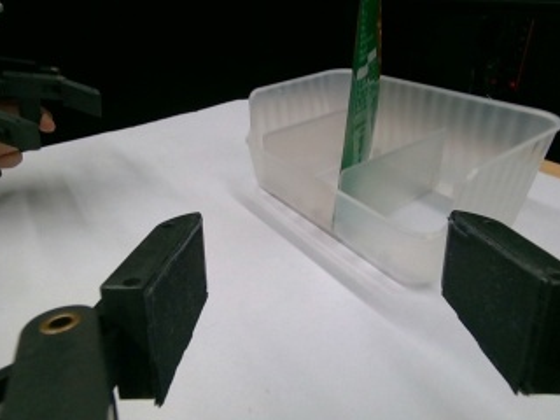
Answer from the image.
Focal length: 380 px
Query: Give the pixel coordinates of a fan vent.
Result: I can't answer that: there isn't a fan vent in the photo.
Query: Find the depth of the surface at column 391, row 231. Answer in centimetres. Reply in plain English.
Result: Estimated at 24.1 cm.
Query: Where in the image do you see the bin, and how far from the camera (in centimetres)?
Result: column 483, row 165, 20.5 cm
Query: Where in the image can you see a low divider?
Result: column 399, row 160
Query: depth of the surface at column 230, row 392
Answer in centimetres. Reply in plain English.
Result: That's 21.0 cm.
